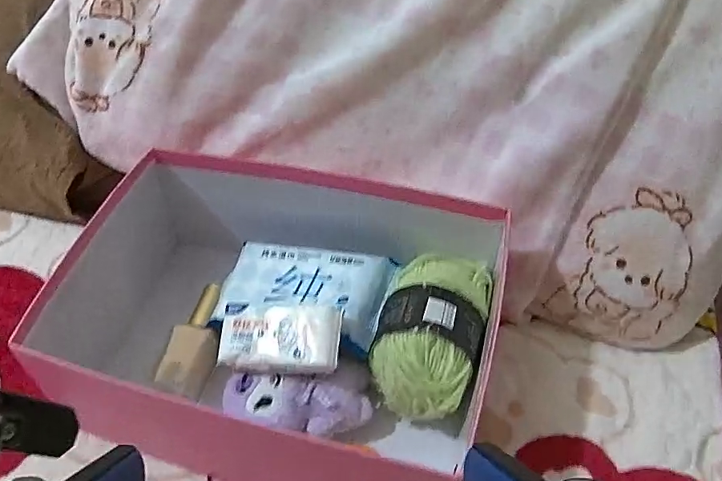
Input: If detections are sorted by top-left-origin y in descending order, which comes first, the blue tissue pack at (310,278) or the purple plush at (295,400)?
Output: the purple plush
Input: To widen the gap between the blue tissue pack at (310,278) and the green yarn ball at (427,339) by moving only the green yarn ball at (427,339), should it be shoved left or right in the image?
Output: right
Input: Poking the blue tissue pack at (310,278) so it drifts toward the gold-capped bottle at (191,350): left or right side, as the camera sees it?
Output: right
Input: If you stuck a marker halfway between the gold-capped bottle at (191,350) and the green yarn ball at (427,339), which side of the marker would the gold-capped bottle at (191,350) be on, left or right?
Output: left
